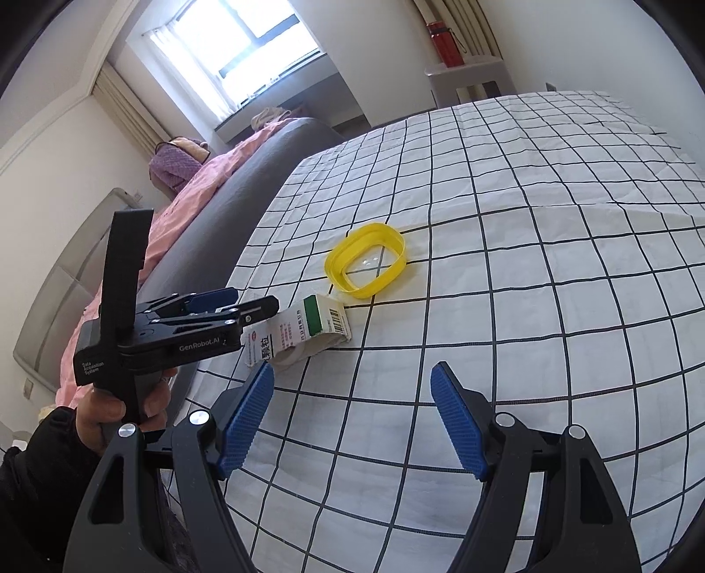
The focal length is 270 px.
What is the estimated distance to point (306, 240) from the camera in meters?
0.327

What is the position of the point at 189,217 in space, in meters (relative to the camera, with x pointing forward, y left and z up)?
(0.660, 0.473, 0.227)

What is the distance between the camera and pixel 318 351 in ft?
0.693

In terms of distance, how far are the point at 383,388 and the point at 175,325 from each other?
0.487 ft

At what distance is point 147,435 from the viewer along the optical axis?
61 mm

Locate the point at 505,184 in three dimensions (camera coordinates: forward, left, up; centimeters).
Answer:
(21.8, -14.9, 10.8)

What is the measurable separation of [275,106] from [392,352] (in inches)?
97.57

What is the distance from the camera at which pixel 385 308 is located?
0.684 feet

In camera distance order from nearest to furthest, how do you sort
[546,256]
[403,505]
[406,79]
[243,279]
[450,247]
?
[403,505] < [546,256] < [450,247] < [243,279] < [406,79]

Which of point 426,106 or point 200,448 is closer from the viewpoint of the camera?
point 200,448

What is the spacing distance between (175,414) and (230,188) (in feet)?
2.183

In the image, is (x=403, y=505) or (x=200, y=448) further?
(x=403, y=505)

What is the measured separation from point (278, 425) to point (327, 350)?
0.073 meters

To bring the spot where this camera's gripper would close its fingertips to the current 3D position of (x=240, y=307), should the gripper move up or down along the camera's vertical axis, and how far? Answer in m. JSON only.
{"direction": "up", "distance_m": 0.027}

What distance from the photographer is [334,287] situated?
25.3cm

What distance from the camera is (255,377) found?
0.097 m

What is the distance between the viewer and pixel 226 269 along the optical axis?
24.50 inches

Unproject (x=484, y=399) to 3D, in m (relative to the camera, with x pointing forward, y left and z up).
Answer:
(0.081, -0.045, -0.036)

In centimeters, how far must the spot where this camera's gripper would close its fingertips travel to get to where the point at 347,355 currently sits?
7.1

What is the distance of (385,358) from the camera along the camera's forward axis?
182 millimetres

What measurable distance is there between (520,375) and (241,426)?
0.467ft

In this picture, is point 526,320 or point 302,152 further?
point 302,152

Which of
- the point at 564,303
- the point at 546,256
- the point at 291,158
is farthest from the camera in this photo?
the point at 291,158

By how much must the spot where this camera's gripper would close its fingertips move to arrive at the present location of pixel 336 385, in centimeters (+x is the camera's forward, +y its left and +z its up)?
(5.8, 1.3, -2.8)

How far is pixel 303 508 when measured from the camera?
135 millimetres

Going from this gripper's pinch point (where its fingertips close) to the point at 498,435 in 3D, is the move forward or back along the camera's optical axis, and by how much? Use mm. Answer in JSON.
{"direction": "back", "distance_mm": 67}

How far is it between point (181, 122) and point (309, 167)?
98.73 inches
